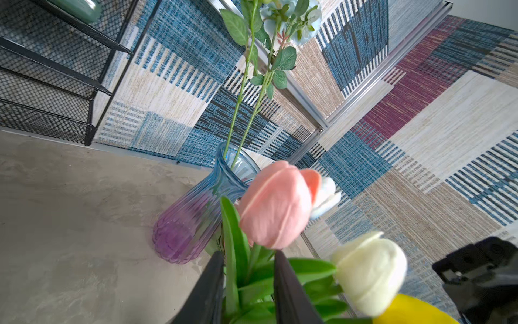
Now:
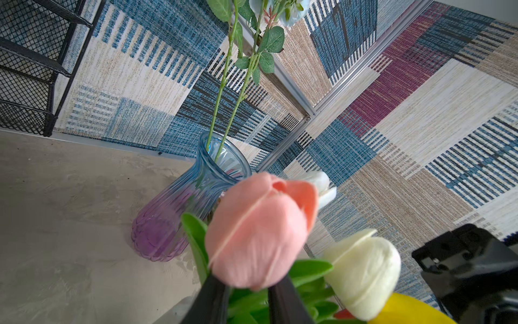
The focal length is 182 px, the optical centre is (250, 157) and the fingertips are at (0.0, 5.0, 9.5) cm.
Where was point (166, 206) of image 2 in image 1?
[184, 212]
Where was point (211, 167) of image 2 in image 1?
[228, 174]
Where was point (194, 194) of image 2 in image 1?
[210, 200]
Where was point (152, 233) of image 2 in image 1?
[171, 237]
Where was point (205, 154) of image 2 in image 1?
[223, 163]
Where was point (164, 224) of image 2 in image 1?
[182, 229]
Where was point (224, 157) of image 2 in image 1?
[239, 166]
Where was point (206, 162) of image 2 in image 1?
[224, 169]
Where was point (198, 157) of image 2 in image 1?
[216, 165]
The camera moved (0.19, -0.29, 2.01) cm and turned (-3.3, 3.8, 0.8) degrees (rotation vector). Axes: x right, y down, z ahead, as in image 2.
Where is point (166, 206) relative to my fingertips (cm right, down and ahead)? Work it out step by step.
Match in image 1: (184, 212)
Lens distortion: small
With the camera's turn undone = (184, 212) rotated by (3.3, -3.8, -0.8) degrees = (172, 203)
Shift in x = 172 - 166 = 6 px, too small to triangulate
Depth by eye ≈ 28.9 cm
Right of the camera ≈ -13.5 cm
Down from the camera ≈ 7.4 cm
From the fingertips = (right, down, depth) - fingertips = (-13.5, 7.4, 28.9) - (0.0, 5.0, 9.5) = (-13.5, 2.4, 19.4) cm
Would closing now pinch that exact spot? no
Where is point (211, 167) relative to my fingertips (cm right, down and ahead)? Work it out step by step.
Match in image 1: (228, 174)
Lens distortion: small
With the camera's turn undone = (228, 174) rotated by (3.3, -3.8, -0.8) degrees = (216, 164)
Shift in x = 216 - 211 = 5 px, too small to triangulate
Depth by eye ≈ 23.1 cm
Right of the camera = (x - centre x) · depth / focal length = (211 - 250) · 23.1 / 182 = -5.0 cm
Down from the camera = (y - centre y) · depth / focal length = (167 - 157) · 23.1 / 182 = 1.3 cm
From the fingertips = (right, down, depth) - fingertips = (-5.0, 1.3, 23.1) - (0.0, 5.0, 9.5) = (-5.0, -3.7, 13.6) cm
Would closing now pinch that exact spot? no
